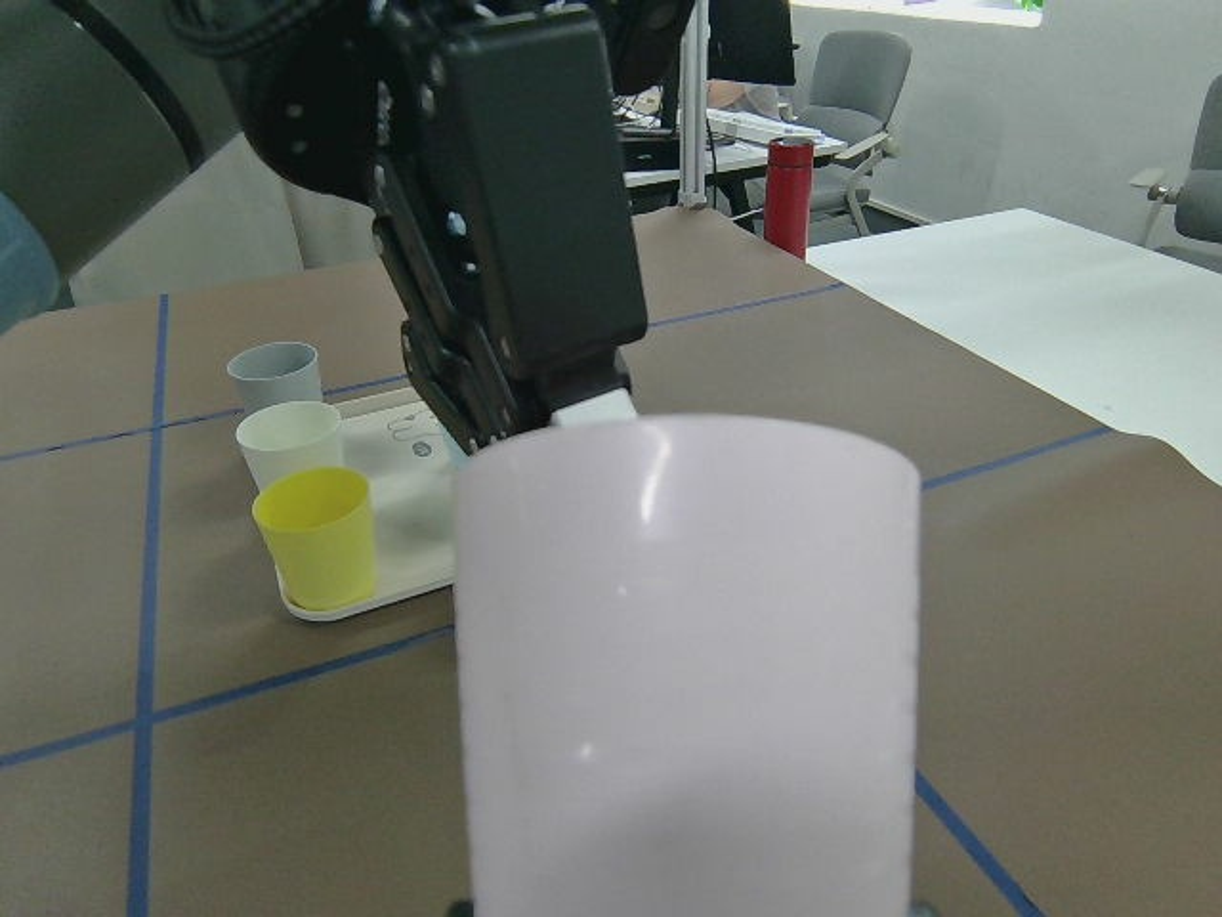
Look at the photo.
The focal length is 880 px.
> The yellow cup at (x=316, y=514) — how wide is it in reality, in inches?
Looks like 3 in.
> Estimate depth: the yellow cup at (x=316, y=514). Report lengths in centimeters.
Looks like 63 cm.
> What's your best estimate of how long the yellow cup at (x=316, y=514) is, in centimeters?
It comes to about 10 cm.
